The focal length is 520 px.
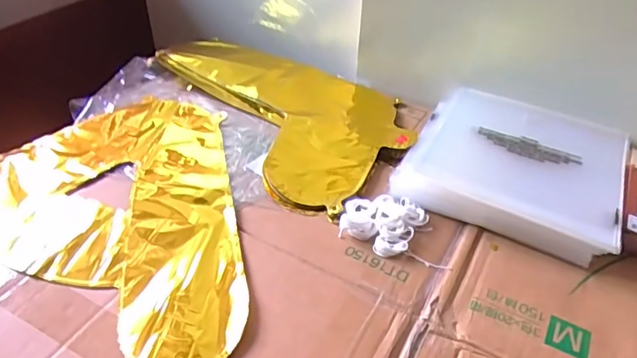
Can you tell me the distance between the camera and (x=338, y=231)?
0.519m

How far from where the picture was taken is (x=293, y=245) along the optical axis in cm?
50.6

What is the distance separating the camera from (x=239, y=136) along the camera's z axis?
25.25 inches

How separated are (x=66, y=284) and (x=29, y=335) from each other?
59 millimetres

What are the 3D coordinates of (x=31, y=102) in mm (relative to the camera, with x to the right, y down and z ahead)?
(-548, -147, 988)

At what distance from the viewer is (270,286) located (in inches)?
18.19

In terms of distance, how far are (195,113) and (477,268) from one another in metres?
0.400

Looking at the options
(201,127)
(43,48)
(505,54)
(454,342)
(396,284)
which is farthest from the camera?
(43,48)

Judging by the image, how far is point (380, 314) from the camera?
447 mm

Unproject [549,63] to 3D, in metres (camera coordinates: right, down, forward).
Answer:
(0.326, -0.164, 0.730)

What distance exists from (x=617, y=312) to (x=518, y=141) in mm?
228

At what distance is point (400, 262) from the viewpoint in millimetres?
495

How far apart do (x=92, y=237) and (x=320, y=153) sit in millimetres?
264

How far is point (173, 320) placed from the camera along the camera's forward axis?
43.2 cm

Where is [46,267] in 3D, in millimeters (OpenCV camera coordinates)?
(-249, 81, 475)

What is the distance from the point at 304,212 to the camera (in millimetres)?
540

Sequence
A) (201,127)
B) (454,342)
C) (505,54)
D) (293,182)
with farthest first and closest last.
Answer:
(505,54)
(201,127)
(293,182)
(454,342)

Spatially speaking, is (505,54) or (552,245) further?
(505,54)

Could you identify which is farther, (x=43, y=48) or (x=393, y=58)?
(x=43, y=48)

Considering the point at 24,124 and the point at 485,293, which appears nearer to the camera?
the point at 485,293

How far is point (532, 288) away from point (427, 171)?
0.514 ft

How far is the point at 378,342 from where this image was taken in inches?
16.82

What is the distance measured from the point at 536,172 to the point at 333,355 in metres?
0.310
